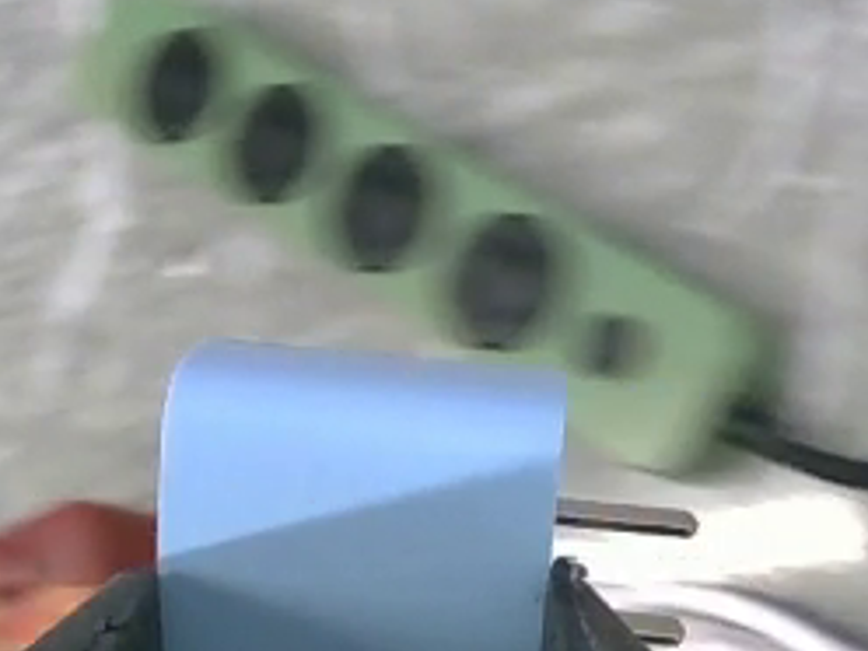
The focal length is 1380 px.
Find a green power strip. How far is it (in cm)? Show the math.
Position in the image: (484, 257)
Edge pixels: (380, 293), (463, 151)
Span in the image = √((463 - 380)² + (293 - 151)²) = 164 px
Physical span ≈ 4.5 cm
Distance = focal length · physical span / span in the image = 1380 · 4.5 / 164 = 37.9 cm
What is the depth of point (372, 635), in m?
0.144
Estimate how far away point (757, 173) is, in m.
0.360
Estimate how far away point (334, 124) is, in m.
0.395
